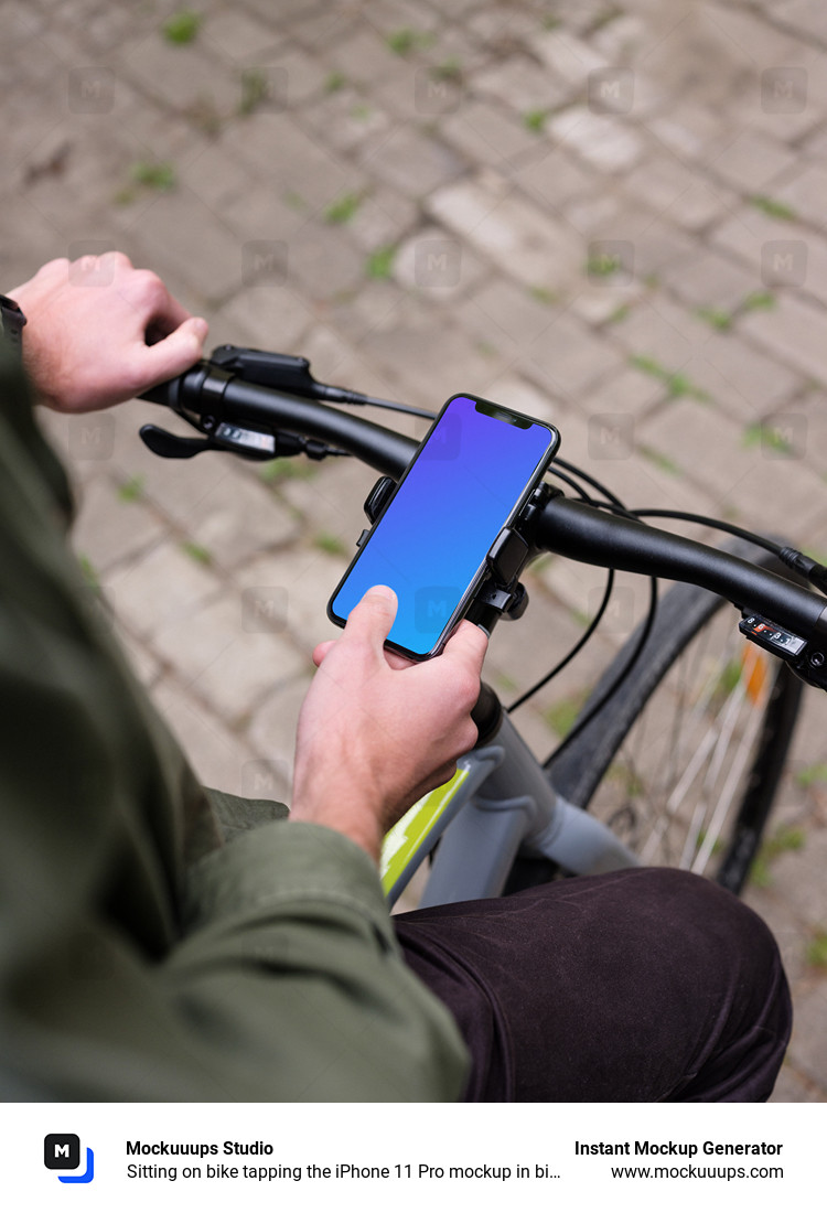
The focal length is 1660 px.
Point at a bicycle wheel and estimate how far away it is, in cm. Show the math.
Pixel: (689, 739)
Edge pixels: (657, 862), (740, 543)
Size in pixels = √((740 − 657)² + (862 − 543)²) = 330 px
Actual size ≈ 29.3 cm
Depth = focal length × actual size / size in pixels = 1660 × 29.3 / 330 = 147.4 cm
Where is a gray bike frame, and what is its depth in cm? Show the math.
Pixel: (507, 826)
Edge pixels: (400, 872), (590, 814)
Size in pixels = √((590 − 400)² + (872 − 814)²) = 199 px
Actual size ≈ 12.4 cm
Depth = focal length × actual size / size in pixels = 1660 × 12.4 / 199 = 103.4 cm
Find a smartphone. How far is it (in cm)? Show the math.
Pixel: (447, 519)
Edge pixels: (388, 645), (512, 410)
Size in pixels = √((512 − 388)² + (645 − 410)²) = 266 px
Actual size ≈ 13.8 cm
Depth = focal length × actual size / size in pixels = 1660 × 13.8 / 266 = 86.1 cm
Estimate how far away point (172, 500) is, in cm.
175.0
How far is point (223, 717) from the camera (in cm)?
158.1
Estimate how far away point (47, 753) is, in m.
0.616
